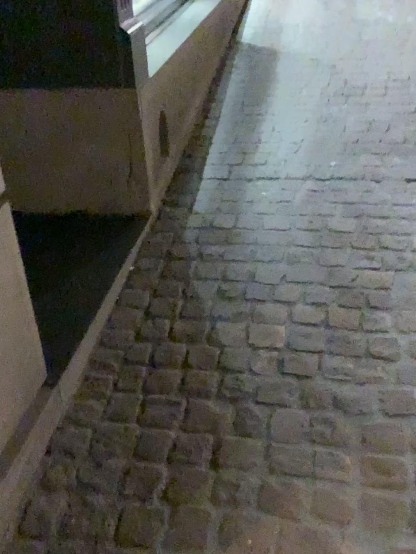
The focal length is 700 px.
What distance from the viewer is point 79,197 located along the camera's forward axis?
259 centimetres

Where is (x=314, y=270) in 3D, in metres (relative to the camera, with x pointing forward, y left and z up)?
(2.27, -0.34, 0.02)

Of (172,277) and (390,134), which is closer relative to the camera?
(172,277)

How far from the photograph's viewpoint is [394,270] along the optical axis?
88.3 inches

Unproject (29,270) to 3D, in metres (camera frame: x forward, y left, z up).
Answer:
(2.26, 0.57, 0.02)

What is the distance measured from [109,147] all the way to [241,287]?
72 centimetres

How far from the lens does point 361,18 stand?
475 cm

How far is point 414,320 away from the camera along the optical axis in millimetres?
2012

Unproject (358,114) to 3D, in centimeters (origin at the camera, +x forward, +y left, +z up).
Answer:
(337, -70, 76)

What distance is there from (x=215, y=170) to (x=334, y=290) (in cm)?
101

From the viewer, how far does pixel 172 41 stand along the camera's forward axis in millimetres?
3348

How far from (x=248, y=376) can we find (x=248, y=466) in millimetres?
309

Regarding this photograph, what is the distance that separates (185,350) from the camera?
6.40 ft

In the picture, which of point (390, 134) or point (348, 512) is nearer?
point (348, 512)

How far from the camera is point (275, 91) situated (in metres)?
3.70

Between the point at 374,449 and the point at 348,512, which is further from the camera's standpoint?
the point at 374,449

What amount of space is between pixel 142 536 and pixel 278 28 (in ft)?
12.8

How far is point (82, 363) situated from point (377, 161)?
1.63 meters

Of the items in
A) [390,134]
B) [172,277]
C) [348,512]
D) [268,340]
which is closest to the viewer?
[348,512]

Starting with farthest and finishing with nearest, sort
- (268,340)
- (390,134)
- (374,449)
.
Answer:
(390,134)
(268,340)
(374,449)

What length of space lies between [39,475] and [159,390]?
1.27 ft

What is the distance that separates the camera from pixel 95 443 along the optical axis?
1.66 metres

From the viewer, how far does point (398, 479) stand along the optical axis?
1.53m
